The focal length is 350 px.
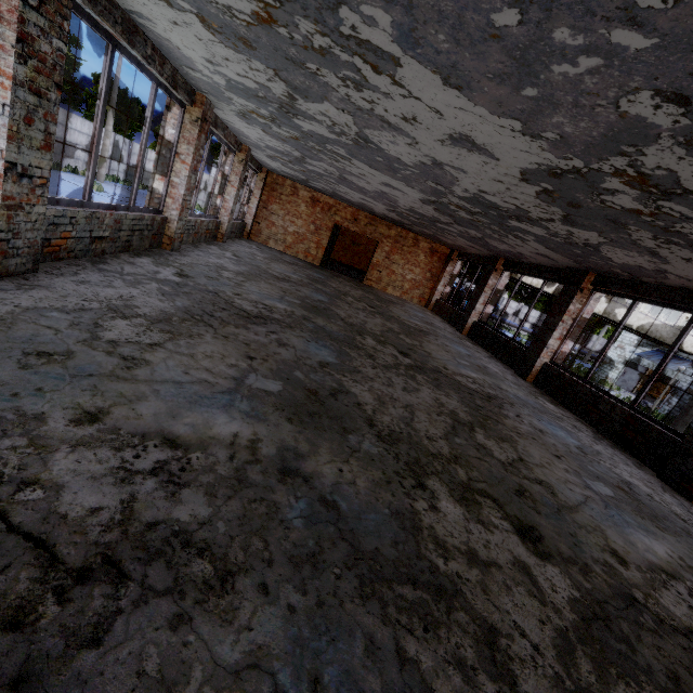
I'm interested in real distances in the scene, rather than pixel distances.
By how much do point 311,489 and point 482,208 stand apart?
6474 millimetres

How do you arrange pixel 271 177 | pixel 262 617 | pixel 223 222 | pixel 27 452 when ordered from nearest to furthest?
pixel 262 617
pixel 27 452
pixel 223 222
pixel 271 177

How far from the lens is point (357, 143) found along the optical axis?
591cm

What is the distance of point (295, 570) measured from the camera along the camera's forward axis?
6.08 feet

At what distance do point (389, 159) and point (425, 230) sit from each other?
861 cm

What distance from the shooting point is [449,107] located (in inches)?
135

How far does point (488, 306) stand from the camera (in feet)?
44.5

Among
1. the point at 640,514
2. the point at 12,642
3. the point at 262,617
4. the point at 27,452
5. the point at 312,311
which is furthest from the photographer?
the point at 312,311

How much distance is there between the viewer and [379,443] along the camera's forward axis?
343cm

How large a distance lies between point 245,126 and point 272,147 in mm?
1484

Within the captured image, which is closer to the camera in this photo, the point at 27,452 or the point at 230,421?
the point at 27,452

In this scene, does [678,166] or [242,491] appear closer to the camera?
[242,491]

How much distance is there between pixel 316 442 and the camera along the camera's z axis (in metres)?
3.03

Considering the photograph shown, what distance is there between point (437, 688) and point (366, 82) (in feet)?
15.6

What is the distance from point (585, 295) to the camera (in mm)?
8914

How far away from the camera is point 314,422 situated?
3318 mm

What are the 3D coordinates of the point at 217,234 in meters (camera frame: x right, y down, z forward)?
(-4.42, -3.83, 11.83)

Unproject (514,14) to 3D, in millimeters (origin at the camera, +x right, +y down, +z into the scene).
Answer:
(985, -1942, 2027)

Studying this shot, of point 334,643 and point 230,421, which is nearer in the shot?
point 334,643

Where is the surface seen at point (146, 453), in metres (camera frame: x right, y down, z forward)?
(-1.27, 0.68, 2.21)

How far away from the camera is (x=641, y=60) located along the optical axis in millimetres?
1984

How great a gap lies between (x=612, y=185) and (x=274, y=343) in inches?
171

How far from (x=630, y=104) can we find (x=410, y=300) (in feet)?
53.1
